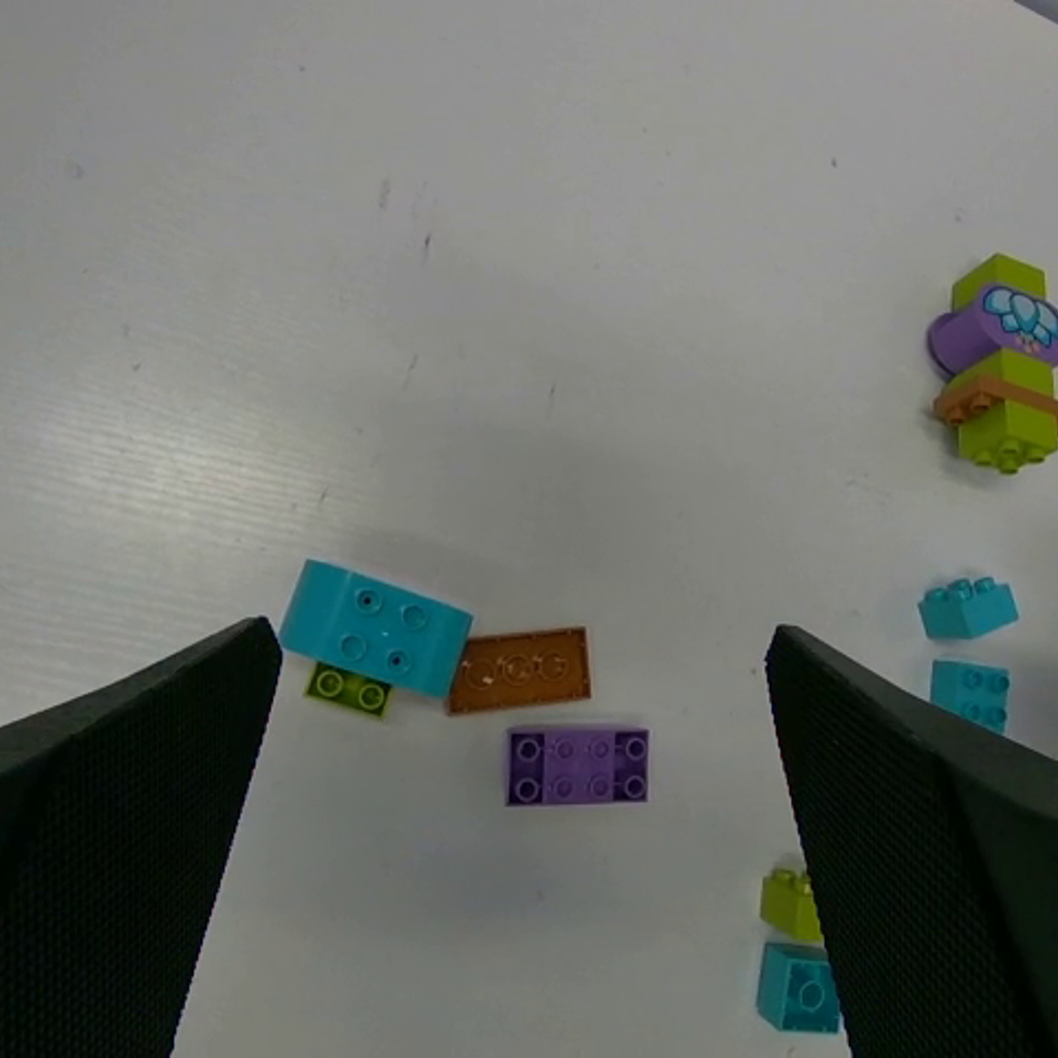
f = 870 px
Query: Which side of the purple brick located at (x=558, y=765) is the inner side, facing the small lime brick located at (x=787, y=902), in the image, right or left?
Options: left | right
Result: right
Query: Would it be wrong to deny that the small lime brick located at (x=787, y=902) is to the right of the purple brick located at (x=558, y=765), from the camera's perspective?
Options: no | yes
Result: yes
